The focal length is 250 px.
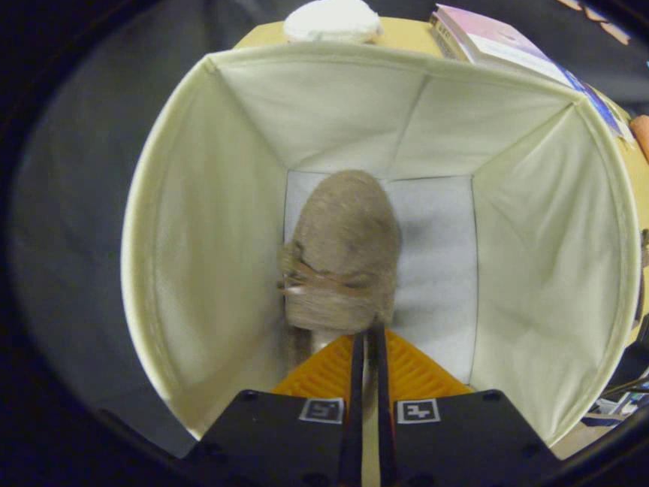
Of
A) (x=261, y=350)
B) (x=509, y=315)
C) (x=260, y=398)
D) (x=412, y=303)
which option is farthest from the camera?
(x=412, y=303)

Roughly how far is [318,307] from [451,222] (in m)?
0.14

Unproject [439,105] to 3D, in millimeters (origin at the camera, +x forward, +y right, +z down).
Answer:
(97, 54, -82)

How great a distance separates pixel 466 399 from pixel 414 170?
0.19 metres

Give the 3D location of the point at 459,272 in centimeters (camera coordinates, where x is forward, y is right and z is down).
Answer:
(19.1, 11.6, 3.0)

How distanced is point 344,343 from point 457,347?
13.6 cm

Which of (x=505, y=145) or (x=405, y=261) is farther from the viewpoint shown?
(x=405, y=261)

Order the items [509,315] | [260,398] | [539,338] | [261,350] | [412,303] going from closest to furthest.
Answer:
[260,398] → [539,338] → [509,315] → [261,350] → [412,303]

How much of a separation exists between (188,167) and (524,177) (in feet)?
0.65

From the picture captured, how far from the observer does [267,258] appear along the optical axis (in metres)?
0.19

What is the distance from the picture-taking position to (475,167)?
6.41 inches

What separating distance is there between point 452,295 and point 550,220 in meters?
0.12

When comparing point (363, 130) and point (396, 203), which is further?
point (396, 203)

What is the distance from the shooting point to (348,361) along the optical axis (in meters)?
0.11

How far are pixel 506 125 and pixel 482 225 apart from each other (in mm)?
108

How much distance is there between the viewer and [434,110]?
10.3 centimetres

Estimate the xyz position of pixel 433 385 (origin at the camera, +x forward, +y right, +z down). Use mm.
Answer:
(76, 40, 66)

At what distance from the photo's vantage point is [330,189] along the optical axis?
7.55 inches

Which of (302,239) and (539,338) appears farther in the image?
(302,239)

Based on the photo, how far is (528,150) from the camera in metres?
0.11

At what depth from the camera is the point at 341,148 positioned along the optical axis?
16.3cm

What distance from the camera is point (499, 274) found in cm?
15.6

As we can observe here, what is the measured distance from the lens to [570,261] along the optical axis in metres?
0.09
